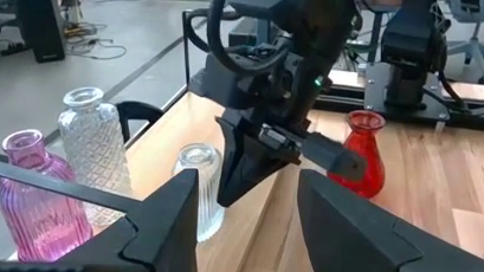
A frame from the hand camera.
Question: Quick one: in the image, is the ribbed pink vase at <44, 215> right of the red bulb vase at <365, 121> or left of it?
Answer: Left

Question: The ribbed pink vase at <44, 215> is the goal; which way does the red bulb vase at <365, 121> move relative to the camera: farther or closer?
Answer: Closer

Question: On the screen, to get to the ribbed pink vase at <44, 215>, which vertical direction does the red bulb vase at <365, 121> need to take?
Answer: Down

